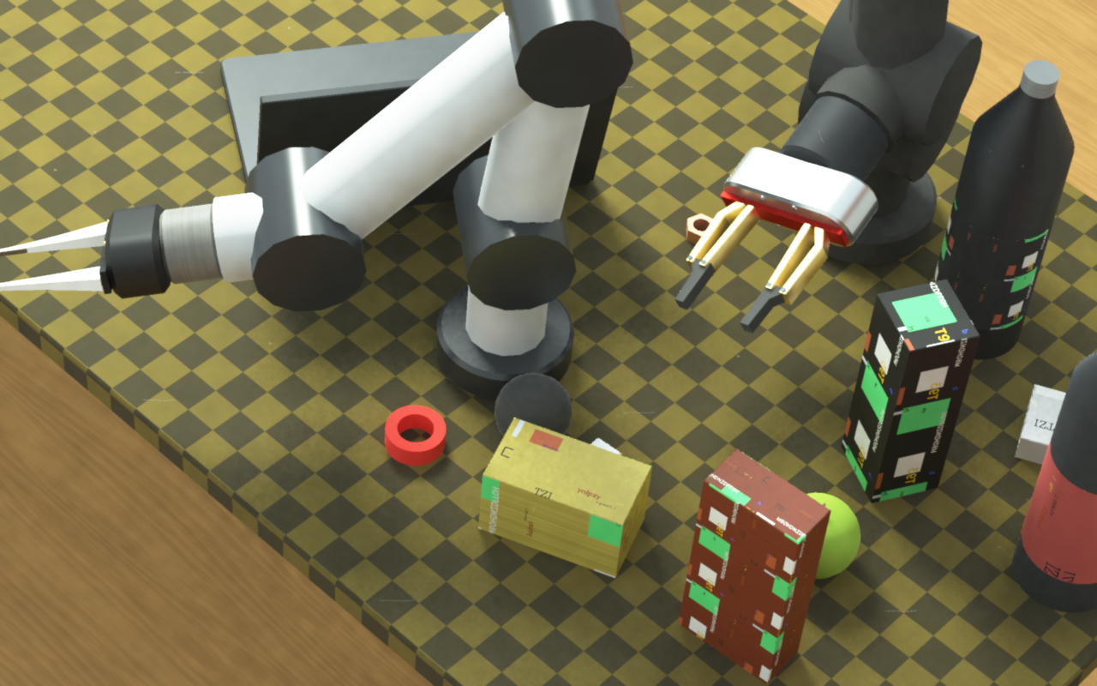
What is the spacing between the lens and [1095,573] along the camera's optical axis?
7.269 feet

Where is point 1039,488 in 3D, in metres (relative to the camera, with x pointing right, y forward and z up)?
(0.400, 2.199, -0.118)

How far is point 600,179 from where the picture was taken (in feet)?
8.395

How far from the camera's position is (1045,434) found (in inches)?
92.44

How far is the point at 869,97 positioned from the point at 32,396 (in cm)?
129.7

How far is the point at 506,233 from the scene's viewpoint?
2.225 meters

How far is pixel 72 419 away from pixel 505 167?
115.4 cm

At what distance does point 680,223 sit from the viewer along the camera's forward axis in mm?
2527

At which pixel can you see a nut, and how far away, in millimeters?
(695, 225), 2518 millimeters

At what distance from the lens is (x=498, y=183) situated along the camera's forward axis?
7.270 feet

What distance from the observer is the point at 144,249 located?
2.194 m

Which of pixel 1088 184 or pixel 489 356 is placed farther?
pixel 1088 184

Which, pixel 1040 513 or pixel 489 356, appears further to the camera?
pixel 489 356

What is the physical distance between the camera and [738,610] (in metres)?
2.149

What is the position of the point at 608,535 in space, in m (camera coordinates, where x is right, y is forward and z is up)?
(0.049, 2.209, -0.158)

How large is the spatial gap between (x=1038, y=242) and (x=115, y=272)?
2.594ft

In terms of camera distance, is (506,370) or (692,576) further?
(506,370)

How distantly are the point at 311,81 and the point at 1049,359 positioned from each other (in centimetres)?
75.0
